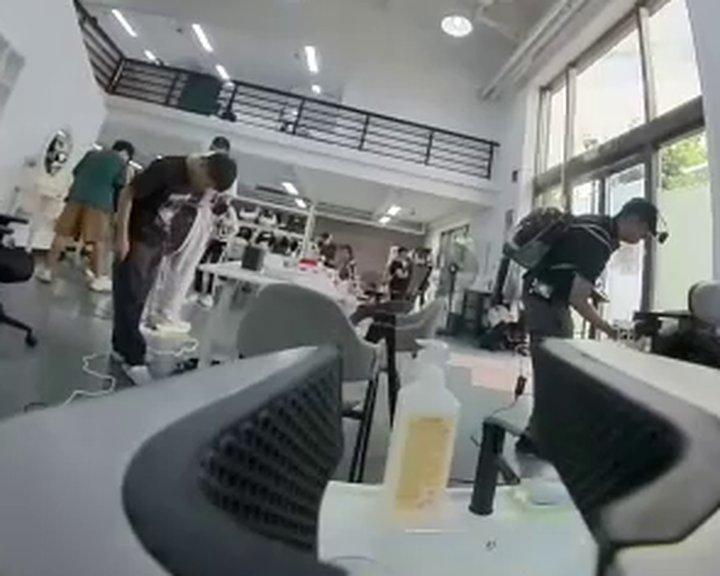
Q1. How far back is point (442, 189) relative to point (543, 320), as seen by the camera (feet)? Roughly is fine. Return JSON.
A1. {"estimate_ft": 14}

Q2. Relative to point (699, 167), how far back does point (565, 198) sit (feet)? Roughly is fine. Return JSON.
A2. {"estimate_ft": 8}

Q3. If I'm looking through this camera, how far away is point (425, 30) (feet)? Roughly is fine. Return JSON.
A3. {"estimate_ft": 20}

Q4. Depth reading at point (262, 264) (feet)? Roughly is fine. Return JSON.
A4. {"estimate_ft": 6}

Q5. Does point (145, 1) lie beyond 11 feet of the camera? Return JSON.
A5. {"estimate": true}

